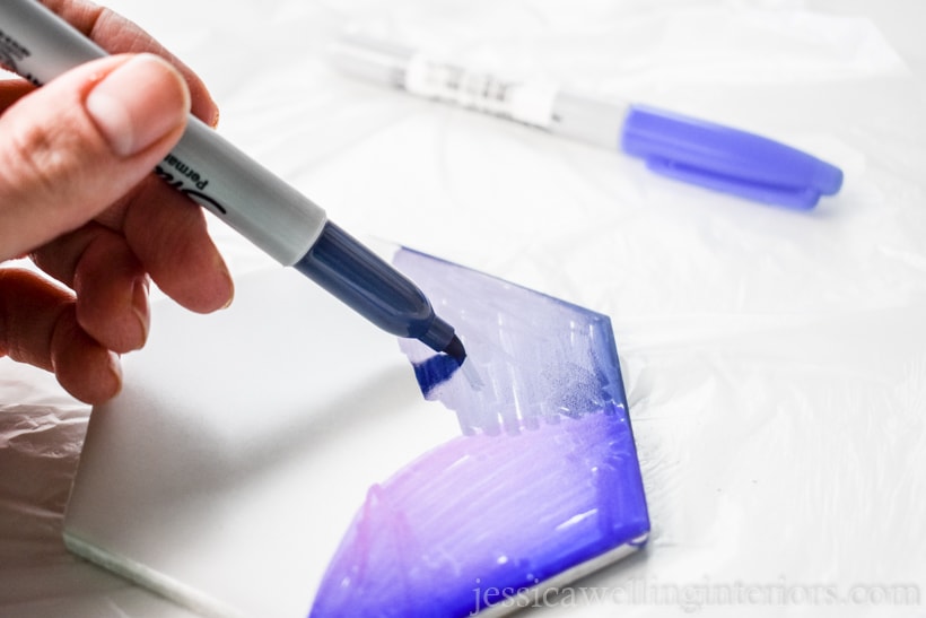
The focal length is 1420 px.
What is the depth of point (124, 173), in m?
0.249
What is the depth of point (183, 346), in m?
0.308
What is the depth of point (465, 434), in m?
0.289
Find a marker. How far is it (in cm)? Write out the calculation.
Position in the image: (609, 125)
Edges: (338, 49), (835, 189)
Apparent span = √((835 - 338)² + (189 - 49)²) = 516 px
Real span ≈ 13.1 cm
Distance from the camera = focal length × real span / apparent span = 1420 × 13.1 / 516 = 36.1 cm
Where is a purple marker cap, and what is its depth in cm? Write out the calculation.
Position in the image: (727, 159)
Edges: (623, 128), (838, 189)
Apparent span = √((838 - 623)² + (189 - 128)²) = 223 px
Real span ≈ 5.5 cm
Distance from the camera = focal length × real span / apparent span = 1420 × 5.5 / 223 = 35.0 cm
